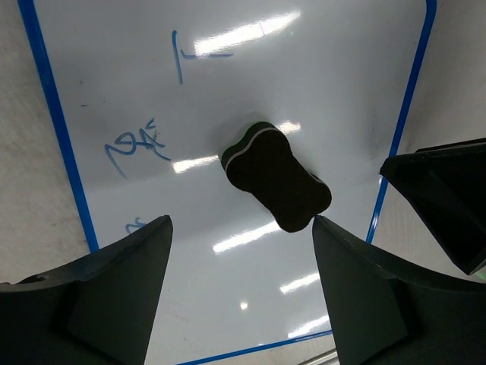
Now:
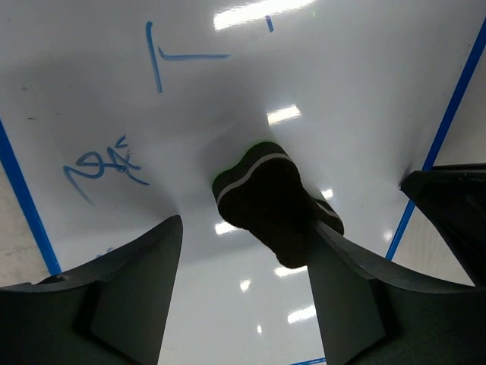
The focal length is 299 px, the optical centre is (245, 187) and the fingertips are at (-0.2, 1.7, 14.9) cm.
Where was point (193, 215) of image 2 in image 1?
[206, 186]
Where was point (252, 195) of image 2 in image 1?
[254, 161]
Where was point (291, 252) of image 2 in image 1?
[288, 215]
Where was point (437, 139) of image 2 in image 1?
[399, 122]
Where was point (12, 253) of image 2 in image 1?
[56, 224]
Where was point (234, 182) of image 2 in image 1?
[238, 151]
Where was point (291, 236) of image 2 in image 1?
[287, 196]
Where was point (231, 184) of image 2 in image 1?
[236, 153]
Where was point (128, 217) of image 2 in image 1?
[153, 190]
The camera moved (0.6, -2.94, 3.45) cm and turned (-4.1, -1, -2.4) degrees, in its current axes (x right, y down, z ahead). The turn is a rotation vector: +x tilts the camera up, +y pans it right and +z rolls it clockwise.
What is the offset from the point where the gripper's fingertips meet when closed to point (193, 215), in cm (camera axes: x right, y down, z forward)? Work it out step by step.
Same point in image 1: (206, 186)
Lens distortion: small
Without the rotation = (206, 186) rotated by (4.1, 1, 2.4) degrees = (212, 163)
Disparity in y = 163 - 215 = -52 px
Pixels from centre = 163 - 187 = -24 px
Depth = (focal length * move down - pixels from centre * move ahead) / disparity = (299 * (-2.94) - (-24) * 3.45) / (-52) = (-879.06 - (-82.8)) / (-52) = -796.26 / (-52) = 15.3 cm
Right of the camera = (x - centre x) * depth / focal length = (193 - 245) * 15.3 / 299 = -2.7 cm
Down from the camera = (y - centre y) * depth / focal length = (215 - 187) * 15.3 / 299 = 1.4 cm
From the fingertips = (right, down, depth) - fingertips = (-2.7, 1.4, 15.3) - (-0.2, 1.7, 14.9) = (-2.5, -0.3, 0.4) cm
Between the fingers? maybe
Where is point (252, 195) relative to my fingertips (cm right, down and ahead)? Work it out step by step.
Same point in image 1: (254, 161)
Lens distortion: small
Without the rotation = (254, 161) rotated by (4.1, 1, 2.4) degrees = (261, 140)
Disparity in y = 140 - 195 = -55 px
Pixels from centre = 140 - 187 = -47 px
Depth = (focal length * move down - pixels from centre * move ahead) / disparity = (299 * (-2.94) - (-47) * 3.45) / (-55) = (-879.06 - (-162.15)) / (-55) = -716.91 / (-55) = 13.0 cm
Right of the camera = (x - centre x) * depth / focal length = (252 - 245) * 13.0 / 299 = 0.3 cm
Down from the camera = (y - centre y) * depth / focal length = (195 - 187) * 13.0 / 299 = 0.3 cm
From the fingertips = (right, down, depth) - fingertips = (0.3, 0.3, 13.0) - (-0.2, 1.7, 14.9) = (0.5, -1.4, -1.9) cm
Between the fingers? no
